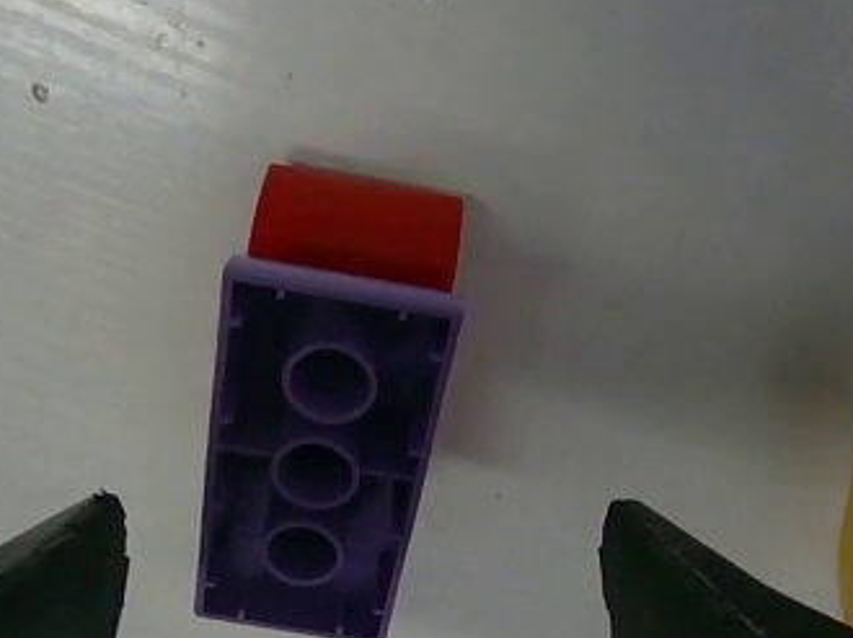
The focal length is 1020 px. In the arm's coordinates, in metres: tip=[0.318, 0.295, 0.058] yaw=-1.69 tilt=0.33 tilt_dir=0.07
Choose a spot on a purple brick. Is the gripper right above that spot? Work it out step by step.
Purple brick: at (319, 448)
Spot straight below the gripper: (359, 514)
Offset right in the image ≈ -0.005 m
Offset up in the image ≈ 0.010 m
Image right, in the arm's axes = (cos(yaw), sin(yaw)) = (cos(-1.69), sin(-1.69)) = (-0.119, -0.993)
Image up, in the arm's axes = (-sin(yaw), cos(yaw)) = (0.993, -0.119)
Move = offset right * image right + offset up * image up = -0.005 * (-0.119, -0.993) + 0.010 * (0.993, -0.119) = (0.011, 0.004) m
New position = tip + move = (0.318, 0.295) + (0.011, 0.004) = (0.329, 0.299) m
Distance to move = sqrt(0.011^2 + 0.004^2) = 0.012 m
Lined up (within 0.02 m)? 0.012 < 0.02, so yes
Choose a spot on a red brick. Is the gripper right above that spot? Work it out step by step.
Red brick: at (360, 226)
Spot straight below the gripper: (359, 514)
Offset right in the image ≈ -0.001 m
Offset up in the image ≈ 0.037 m
Image right, in the arm's axes = (cos(yaw), sin(yaw)) = (cos(-1.69), sin(-1.69)) = (-0.119, -0.993)
Image up, in the arm's axes = (-sin(yaw), cos(yaw)) = (0.993, -0.119)
Move = offset right * image right + offset up * image up = -0.001 * (-0.119, -0.993) + 0.037 * (0.993, -0.119) = (0.037, -0.003) m
New position = tip + move = (0.318, 0.295) + (0.037, -0.003) = (0.355, 0.292) m
Distance to move = sqrt(0.037^2 + (-0.003)^2) = 0.037 m
Lined up (within 0.02 m)? 0.037 >= 0.02, so no
